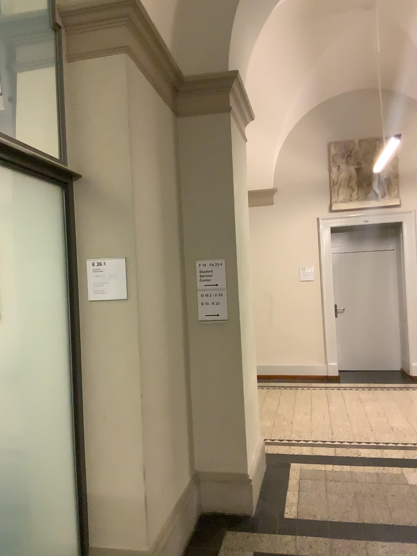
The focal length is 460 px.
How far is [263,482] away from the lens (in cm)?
359

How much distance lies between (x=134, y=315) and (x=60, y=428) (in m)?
0.65

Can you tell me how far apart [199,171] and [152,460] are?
74.8 inches

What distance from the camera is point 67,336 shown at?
2332 millimetres

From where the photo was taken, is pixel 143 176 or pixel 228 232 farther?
pixel 228 232

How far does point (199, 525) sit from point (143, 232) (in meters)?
1.96

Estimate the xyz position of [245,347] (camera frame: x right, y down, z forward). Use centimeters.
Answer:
(27, 54, 330)

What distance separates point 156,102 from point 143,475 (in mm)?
2101

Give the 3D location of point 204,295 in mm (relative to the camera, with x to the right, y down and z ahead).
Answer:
(-24, 163, 3213)

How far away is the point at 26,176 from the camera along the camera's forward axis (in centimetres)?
203

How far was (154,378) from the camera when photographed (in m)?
2.52

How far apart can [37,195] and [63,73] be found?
739 millimetres

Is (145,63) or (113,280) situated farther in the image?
(145,63)

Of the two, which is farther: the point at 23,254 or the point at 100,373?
the point at 100,373

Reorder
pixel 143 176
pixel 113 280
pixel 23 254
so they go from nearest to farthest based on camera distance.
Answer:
pixel 23 254 < pixel 113 280 < pixel 143 176

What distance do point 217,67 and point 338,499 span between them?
3.15 metres

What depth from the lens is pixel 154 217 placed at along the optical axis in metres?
2.64

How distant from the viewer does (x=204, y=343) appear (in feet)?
10.6

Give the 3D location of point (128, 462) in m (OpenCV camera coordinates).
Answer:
(-0.40, 0.96, 2.32)

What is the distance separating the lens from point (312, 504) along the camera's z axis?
321cm

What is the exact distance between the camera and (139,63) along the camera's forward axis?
2.51 meters

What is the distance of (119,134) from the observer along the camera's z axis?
2350 mm

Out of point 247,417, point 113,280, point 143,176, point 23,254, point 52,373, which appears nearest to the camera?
point 23,254
